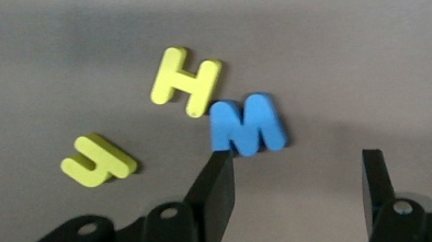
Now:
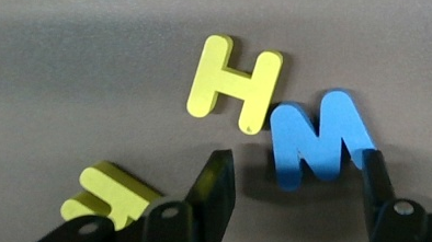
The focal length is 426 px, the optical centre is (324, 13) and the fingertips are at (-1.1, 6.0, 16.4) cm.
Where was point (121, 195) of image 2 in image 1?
[104, 157]
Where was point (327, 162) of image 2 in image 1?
[248, 143]
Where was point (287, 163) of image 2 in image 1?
[220, 142]
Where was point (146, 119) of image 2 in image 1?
[123, 103]
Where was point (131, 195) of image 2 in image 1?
[112, 157]
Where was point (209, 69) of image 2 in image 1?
[168, 71]
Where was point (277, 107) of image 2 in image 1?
[216, 103]
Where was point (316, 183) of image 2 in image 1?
[240, 157]
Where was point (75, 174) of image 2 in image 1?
[71, 140]
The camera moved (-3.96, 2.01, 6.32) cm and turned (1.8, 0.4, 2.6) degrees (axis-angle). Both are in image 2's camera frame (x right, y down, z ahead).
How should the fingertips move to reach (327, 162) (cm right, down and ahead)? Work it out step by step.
Match in image 1: (248, 143)
Lens distortion: small
Corrected for the turn = (248, 143) rotated by (-1.8, -0.4, -2.6) degrees = (250, 161)
Shift in x = 250 - 327 = -77 px
Pixels from centre = 250 - 324 = -74 px
Depth = (focal length · move right - pixels from centre · move ahead) / shift = (426 · (-3.96) - (-74) · 6.32) / (-77) = (-1686.96 - (-467.68)) / (-77) = -1219.28 / (-77) = 15.8 cm
Right of the camera = (x - centre x) · depth / focal length = (327 - 324) · 15.8 / 426 = 0.1 cm
Down from the camera = (y - centre y) · depth / focal length = (162 - 13) · 15.8 / 426 = 5.5 cm
Offset = (right, down, depth) - fingertips = (0.1, 5.5, 15.8) - (-1.1, 6.0, 16.4) = (1.2, -0.5, -0.6) cm
If I closed now, would that point be between the fingertips? yes
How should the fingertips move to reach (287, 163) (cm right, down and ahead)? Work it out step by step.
Match in image 1: (220, 142)
Lens distortion: small
Corrected for the turn = (220, 142) rotated by (-1.8, -0.4, -2.6) degrees = (222, 162)
Shift in x = 222 - 287 = -65 px
Pixels from centre = 222 - 324 = -102 px
Depth = (focal length · move right - pixels from centre · move ahead) / shift = (426 · (-3.96) - (-102) · 6.32) / (-65) = (-1686.96 - (-644.64)) / (-65) = -1042.32 / (-65) = 16.0 cm
Right of the camera = (x - centre x) · depth / focal length = (287 - 324) · 16.0 / 426 = -1.4 cm
Down from the camera = (y - centre y) · depth / focal length = (163 - 13) · 16.0 / 426 = 5.6 cm
Offset = (right, down, depth) - fingertips = (-1.4, 5.6, 16.0) - (-1.1, 6.0, 16.4) = (-0.3, -0.4, -0.4) cm
If I closed now, would that point be between the fingertips? yes
